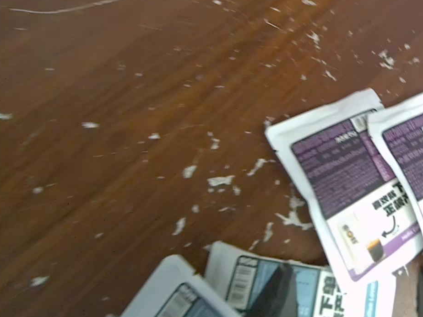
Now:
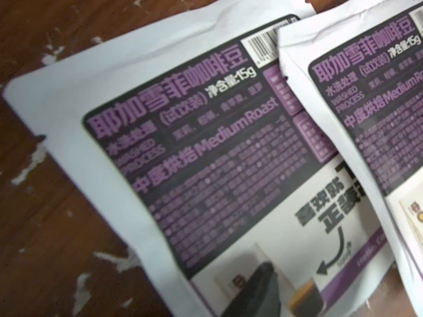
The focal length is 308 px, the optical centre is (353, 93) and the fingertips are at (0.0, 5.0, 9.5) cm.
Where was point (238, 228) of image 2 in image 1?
[346, 203]
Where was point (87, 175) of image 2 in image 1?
[291, 168]
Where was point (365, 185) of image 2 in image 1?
[409, 196]
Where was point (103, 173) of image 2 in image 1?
[296, 168]
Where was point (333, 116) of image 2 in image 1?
[393, 158]
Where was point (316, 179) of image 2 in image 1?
[382, 188]
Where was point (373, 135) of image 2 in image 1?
[412, 169]
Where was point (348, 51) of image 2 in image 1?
[401, 127]
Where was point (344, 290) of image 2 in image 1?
[395, 250]
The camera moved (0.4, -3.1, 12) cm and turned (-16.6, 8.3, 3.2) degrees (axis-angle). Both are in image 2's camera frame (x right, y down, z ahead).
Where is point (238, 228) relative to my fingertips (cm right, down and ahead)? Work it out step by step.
Same point in image 1: (346, 203)
Lens distortion: small
With the camera's turn undone = (346, 203) rotated by (16.6, -8.3, -3.2) degrees = (306, 111)
Parallax in y = 111 - 228 = -117 px
Pixels from centre = 111 - 93 = 18 px
Depth = (focal length · move down - pixels from centre · move ahead) / parallax = (308 · (-3.1) - 18 · 12) / (-117) = (-954.8 - 216) / (-117) = -1170.8 / (-117) = 10.0 cm
Right of the camera ≈ -3.7 cm
Down from the camera ≈ 4.0 cm
From the fingertips = (right, down, depth) - fingertips = (-3.7, 4.0, 10.0) - (0.0, 5.0, 9.5) = (-3.7, -1.0, 0.5) cm
Between the fingers? maybe
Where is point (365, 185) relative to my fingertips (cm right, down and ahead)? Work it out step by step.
Same point in image 1: (409, 196)
Lens distortion: small, but non-square pixels can throw off triangulation
Depth ≈ 11.3 cm
Right of the camera ≈ 0.4 cm
Down from the camera ≈ 3.1 cm
From the fingertips = (right, down, depth) - fingertips = (0.4, 3.1, 11.3) - (0.0, 5.0, 9.5) = (0.4, -1.9, 1.8) cm
Between the fingers? no
